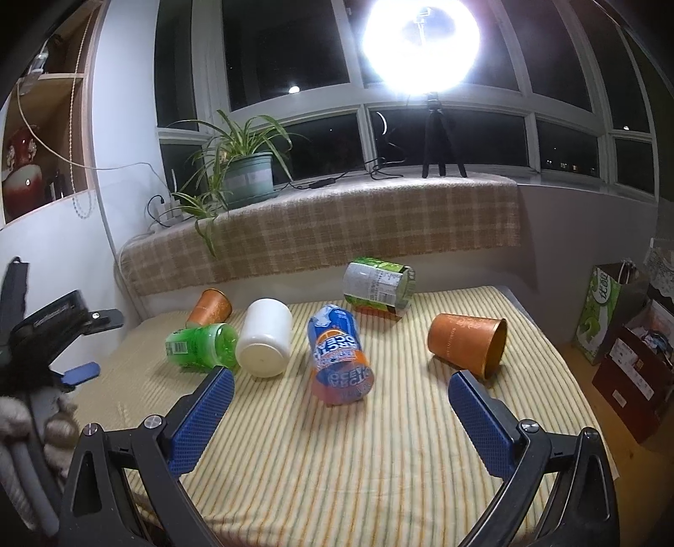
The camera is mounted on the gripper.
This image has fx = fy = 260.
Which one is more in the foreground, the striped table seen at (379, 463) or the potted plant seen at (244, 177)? The striped table.
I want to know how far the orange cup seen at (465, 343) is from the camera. 26.8 cm.
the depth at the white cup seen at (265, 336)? 31.1 cm.
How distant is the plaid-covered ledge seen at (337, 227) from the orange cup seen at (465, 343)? 30.2 cm.
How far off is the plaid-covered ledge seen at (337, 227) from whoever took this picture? 46.4 cm.
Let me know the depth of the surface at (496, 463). 5.9 cm.
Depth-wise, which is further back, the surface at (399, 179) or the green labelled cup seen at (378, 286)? The surface at (399, 179).
